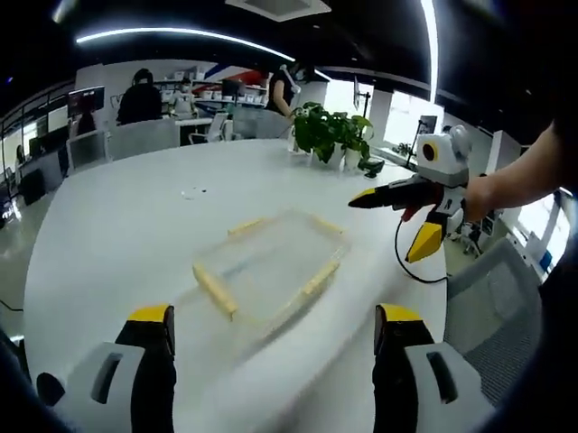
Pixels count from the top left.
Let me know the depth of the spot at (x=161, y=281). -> approx. 212 mm
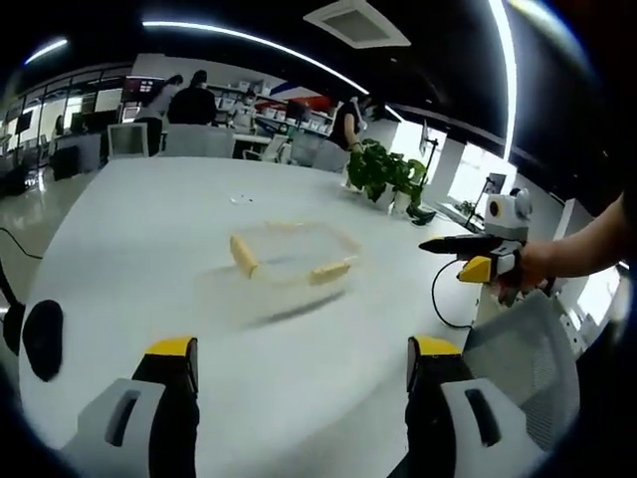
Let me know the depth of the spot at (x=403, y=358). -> approx. 235 mm
